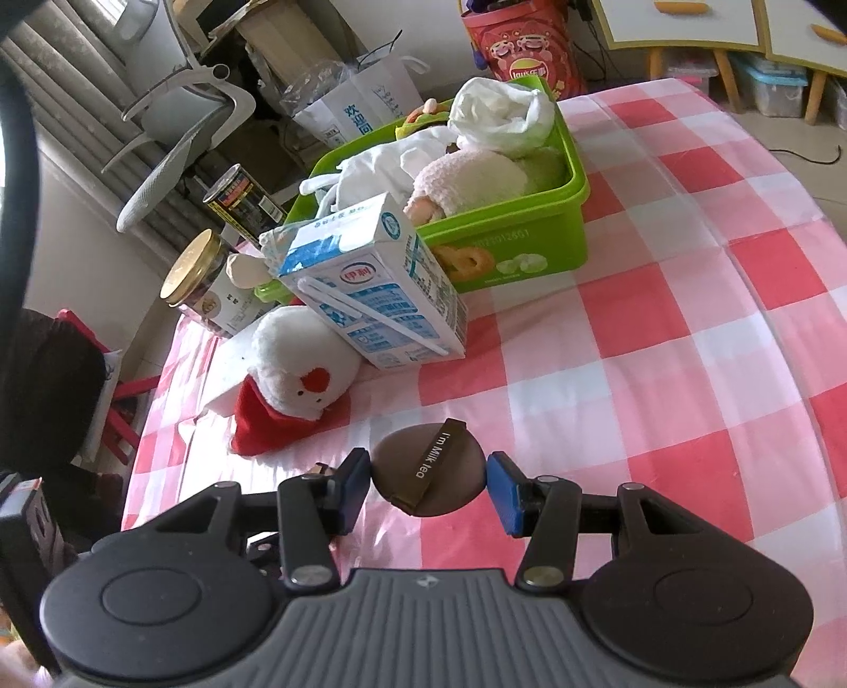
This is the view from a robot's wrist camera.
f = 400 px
Question: To move the printed can near (236,197) closer to the middle of the picture, which way would it have to go, left or right?
Answer: right

Question: Which direction, right or left, would you tug the printed can near (236,197) to get it farther from the middle of the image?
Answer: left

